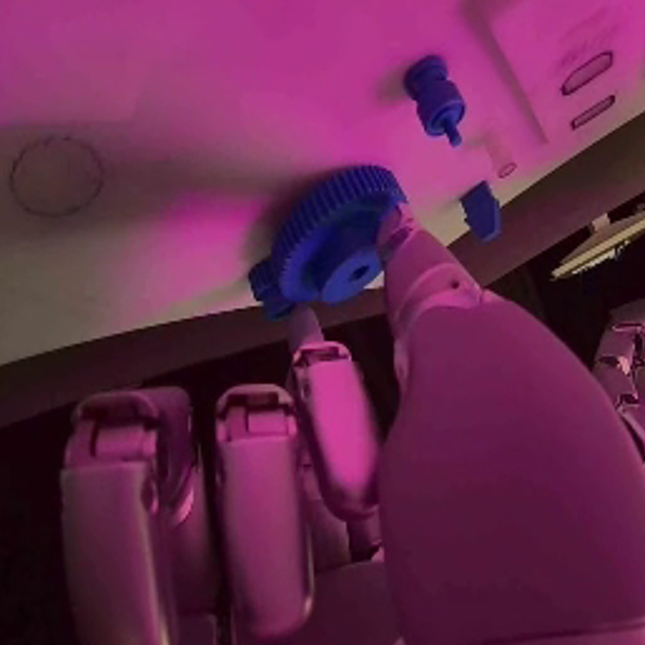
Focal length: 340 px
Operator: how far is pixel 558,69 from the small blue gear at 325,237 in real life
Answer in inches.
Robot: ~3.9 inches
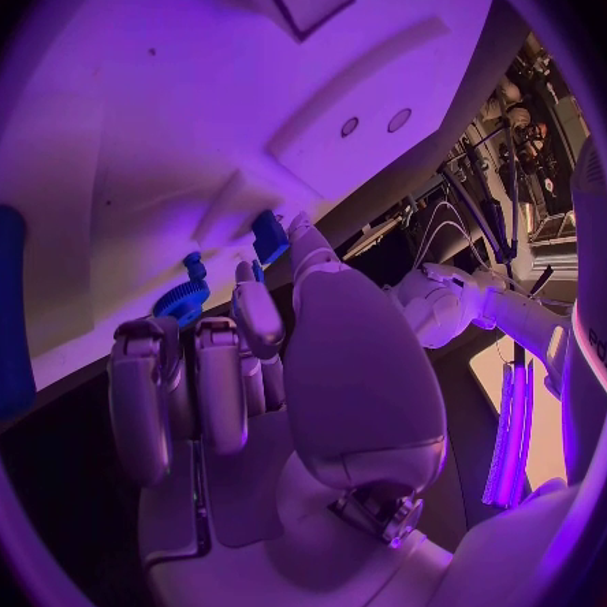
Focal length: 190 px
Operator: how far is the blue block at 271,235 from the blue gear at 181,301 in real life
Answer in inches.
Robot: ~3.9 inches
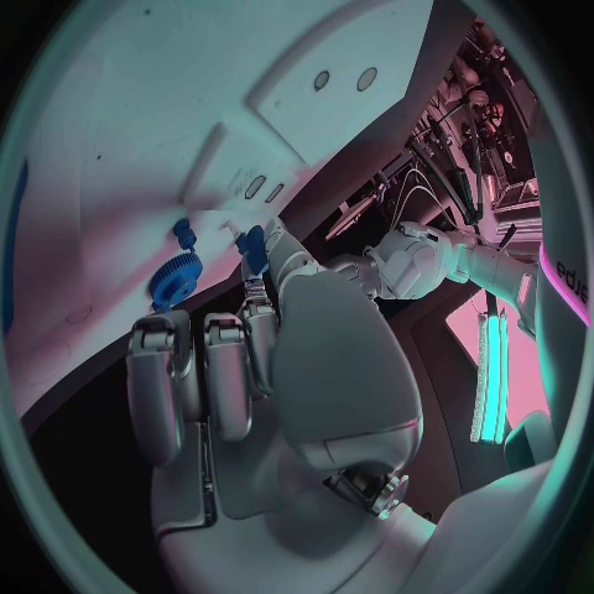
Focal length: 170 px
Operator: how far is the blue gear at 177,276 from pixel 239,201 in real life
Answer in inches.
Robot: ~3.3 inches
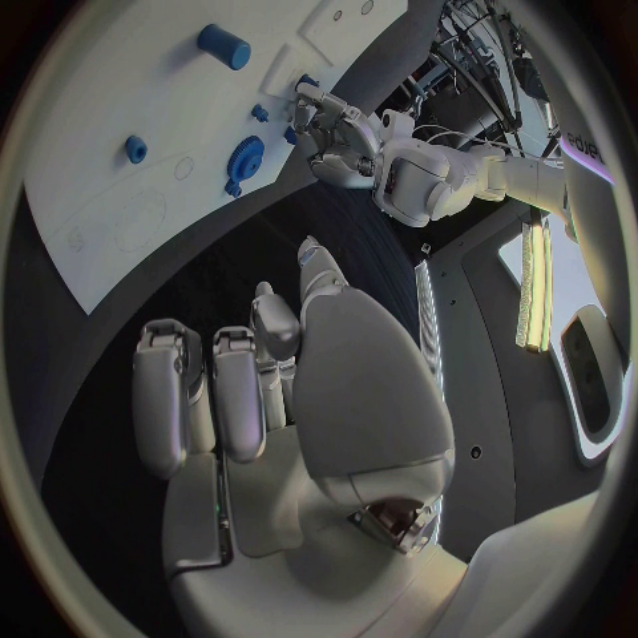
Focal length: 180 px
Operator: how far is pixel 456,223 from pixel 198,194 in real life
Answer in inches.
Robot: ~133.6 inches
